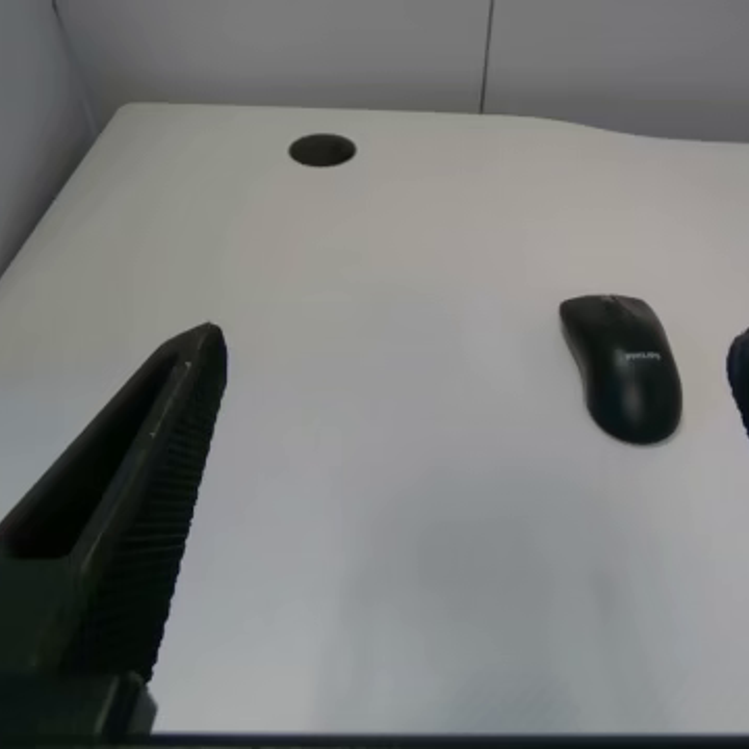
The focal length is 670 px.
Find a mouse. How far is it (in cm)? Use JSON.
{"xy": [621, 365], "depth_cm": 38.0}
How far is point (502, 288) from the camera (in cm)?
47.0
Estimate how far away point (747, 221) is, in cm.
54.3
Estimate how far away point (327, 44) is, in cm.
63.4
